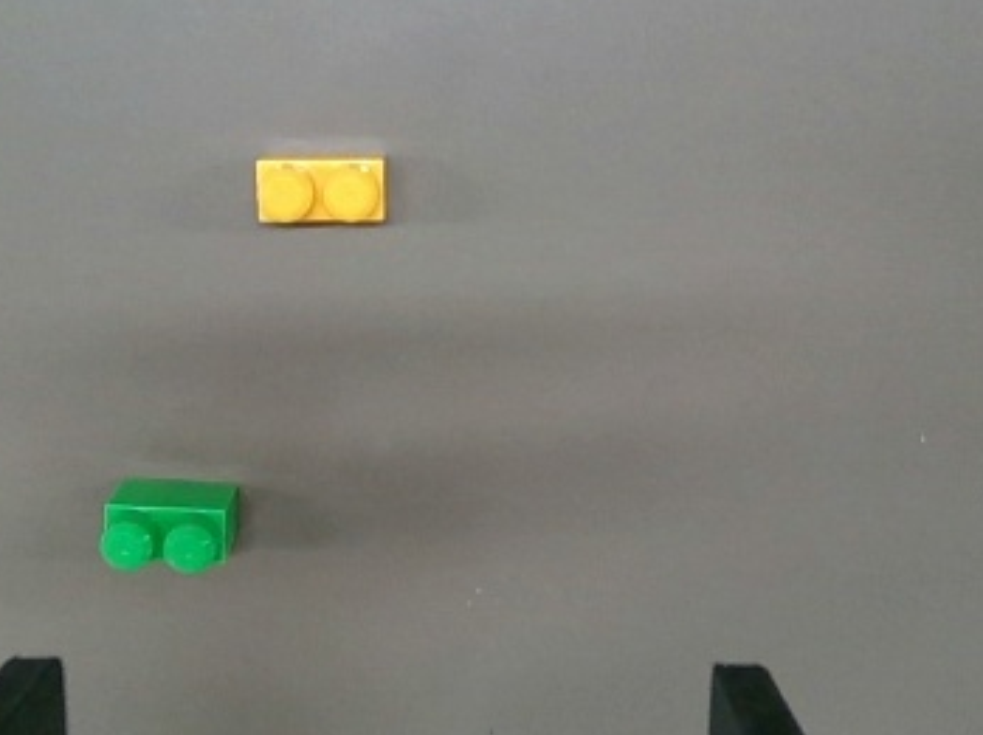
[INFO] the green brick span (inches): 2.6
